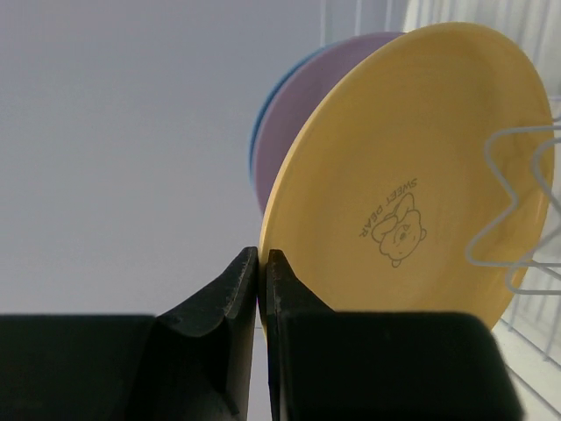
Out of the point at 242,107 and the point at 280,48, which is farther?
the point at 242,107

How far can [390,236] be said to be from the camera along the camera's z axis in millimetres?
200

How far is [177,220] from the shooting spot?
0.509m

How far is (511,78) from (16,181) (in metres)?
0.512

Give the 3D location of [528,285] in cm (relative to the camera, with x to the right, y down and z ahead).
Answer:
(19.6, 5.4, 26.4)

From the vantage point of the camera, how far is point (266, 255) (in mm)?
135

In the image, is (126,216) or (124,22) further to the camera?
(126,216)

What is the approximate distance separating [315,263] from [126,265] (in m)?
0.435

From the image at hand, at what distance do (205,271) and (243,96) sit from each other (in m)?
0.295

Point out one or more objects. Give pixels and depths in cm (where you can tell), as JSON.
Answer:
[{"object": "blue plate", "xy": [270, 96]}, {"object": "lavender plate", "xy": [307, 105]}, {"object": "rack wire", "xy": [514, 203]}, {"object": "yellow plate", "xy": [412, 167], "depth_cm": 18.9}]

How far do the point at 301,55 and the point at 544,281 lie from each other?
13.41 inches

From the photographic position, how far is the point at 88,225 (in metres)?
0.480

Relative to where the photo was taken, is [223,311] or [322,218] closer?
[223,311]

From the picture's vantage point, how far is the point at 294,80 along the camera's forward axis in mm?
251

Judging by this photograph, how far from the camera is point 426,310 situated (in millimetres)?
216

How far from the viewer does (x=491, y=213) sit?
21.8 centimetres

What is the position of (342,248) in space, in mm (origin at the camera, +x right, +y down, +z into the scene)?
(36, 18, 191)

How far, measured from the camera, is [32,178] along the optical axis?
1.398ft
